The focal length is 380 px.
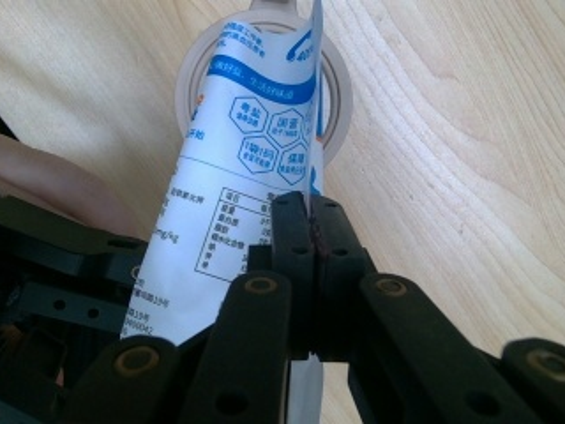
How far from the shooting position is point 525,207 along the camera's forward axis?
28.6 cm

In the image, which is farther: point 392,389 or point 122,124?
point 122,124

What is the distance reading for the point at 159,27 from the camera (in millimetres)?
244

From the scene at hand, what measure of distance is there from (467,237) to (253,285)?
0.253m

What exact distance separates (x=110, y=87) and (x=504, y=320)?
1.088 feet

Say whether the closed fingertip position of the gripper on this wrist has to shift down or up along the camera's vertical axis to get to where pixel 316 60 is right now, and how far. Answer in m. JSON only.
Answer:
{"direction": "up", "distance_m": 0.063}

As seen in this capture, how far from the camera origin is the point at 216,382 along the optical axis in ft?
0.168

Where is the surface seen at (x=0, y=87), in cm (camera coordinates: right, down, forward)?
(-18.1, -8.0, 23.8)

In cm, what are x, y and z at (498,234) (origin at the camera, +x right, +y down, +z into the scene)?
(16.0, 1.6, 28.7)

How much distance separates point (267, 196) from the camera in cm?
12.9

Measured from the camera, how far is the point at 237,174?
0.411ft

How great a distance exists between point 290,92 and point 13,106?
20.4 cm

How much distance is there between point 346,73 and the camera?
17.2cm

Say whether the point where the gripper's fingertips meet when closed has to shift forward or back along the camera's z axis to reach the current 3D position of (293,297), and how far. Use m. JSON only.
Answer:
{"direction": "back", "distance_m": 0.031}

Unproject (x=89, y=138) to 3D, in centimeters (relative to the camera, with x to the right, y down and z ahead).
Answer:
(-12.8, -4.8, 24.9)

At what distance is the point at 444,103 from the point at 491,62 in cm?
4.3

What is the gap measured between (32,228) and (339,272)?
92 mm

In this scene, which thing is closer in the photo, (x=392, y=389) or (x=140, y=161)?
(x=392, y=389)

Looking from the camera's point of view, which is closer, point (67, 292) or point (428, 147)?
point (67, 292)

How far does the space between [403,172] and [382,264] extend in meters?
0.068

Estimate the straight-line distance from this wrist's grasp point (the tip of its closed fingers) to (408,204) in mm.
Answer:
185

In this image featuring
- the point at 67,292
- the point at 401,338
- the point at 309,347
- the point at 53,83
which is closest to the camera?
the point at 401,338

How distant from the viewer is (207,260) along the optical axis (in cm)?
11.0

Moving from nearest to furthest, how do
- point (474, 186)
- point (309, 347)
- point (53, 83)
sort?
1. point (309, 347)
2. point (53, 83)
3. point (474, 186)

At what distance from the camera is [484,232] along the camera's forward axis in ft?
0.937

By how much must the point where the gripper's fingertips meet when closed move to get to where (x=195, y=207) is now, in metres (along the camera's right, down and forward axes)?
(-0.032, -0.010, 0.002)

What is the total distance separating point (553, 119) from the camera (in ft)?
0.912
